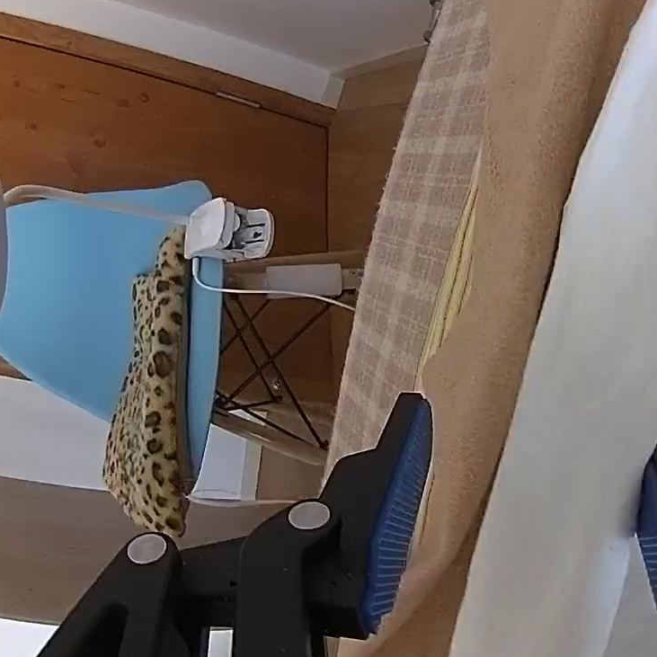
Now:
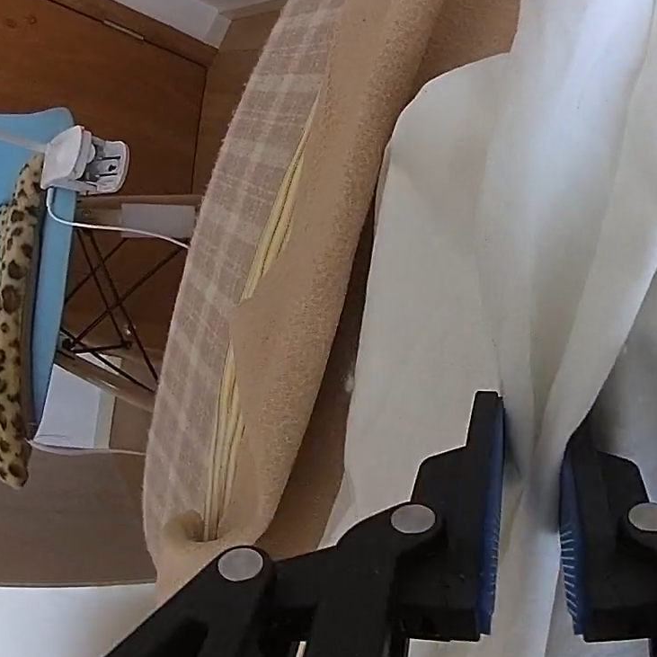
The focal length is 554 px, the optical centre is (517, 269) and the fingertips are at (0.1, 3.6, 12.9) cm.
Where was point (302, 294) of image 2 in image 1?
[487, 342]
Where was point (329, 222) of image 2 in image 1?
[509, 275]
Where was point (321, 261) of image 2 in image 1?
[503, 311]
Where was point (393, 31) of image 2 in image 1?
[552, 93]
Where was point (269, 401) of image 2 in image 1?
[455, 442]
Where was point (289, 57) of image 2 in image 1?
[438, 120]
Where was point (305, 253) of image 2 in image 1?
[487, 306]
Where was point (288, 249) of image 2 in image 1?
[470, 303]
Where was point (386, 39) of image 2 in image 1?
[547, 100]
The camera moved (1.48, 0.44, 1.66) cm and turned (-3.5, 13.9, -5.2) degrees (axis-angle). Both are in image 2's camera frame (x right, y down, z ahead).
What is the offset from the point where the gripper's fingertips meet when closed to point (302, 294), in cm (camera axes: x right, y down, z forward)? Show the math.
Match in image 1: (487, 342)
Lens distortion: too large to triangulate
Depth ≈ 15.5 cm
Right of the camera ≈ -6.4 cm
Down from the camera ≈ 0.7 cm
Offset = (right, down, depth) − fingertips = (-6.4, 0.7, 15.5) − (0.1, 3.6, 12.9) = (-6.5, -2.9, 2.6) cm
Would the fingertips close on that exact spot? no
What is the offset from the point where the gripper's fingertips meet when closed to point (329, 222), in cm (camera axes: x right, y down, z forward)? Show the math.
Match in image 1: (509, 275)
Lens distortion: too large to triangulate
Depth ≈ 15.7 cm
Right of the camera ≈ -5.6 cm
Down from the camera ≈ -1.4 cm
Offset = (right, down, depth) − fingertips = (-5.6, -1.4, 15.7) − (0.1, 3.6, 12.9) = (-5.7, -5.0, 2.8) cm
Would the fingertips close on that exact spot? no
